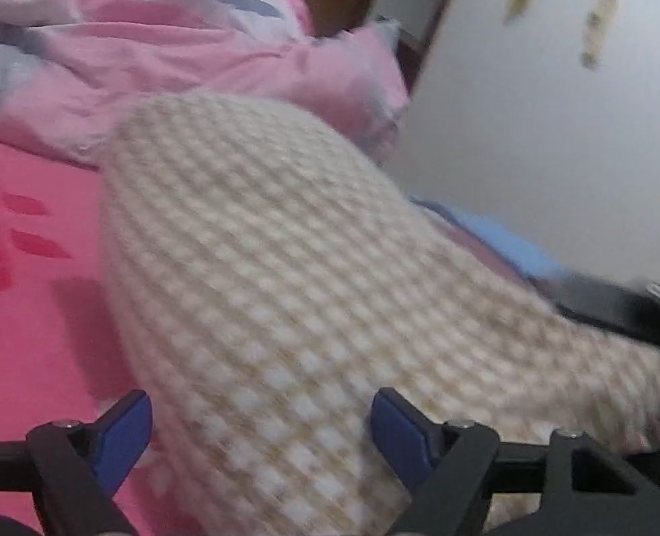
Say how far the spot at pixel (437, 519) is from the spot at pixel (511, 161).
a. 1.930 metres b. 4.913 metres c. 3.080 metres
a
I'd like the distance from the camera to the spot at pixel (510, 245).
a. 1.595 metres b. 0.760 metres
b
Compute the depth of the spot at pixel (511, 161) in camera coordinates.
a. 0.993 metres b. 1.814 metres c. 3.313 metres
b
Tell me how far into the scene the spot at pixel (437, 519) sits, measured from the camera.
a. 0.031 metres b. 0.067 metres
b
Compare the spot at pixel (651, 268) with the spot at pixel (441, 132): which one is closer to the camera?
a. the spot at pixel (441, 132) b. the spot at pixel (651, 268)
b
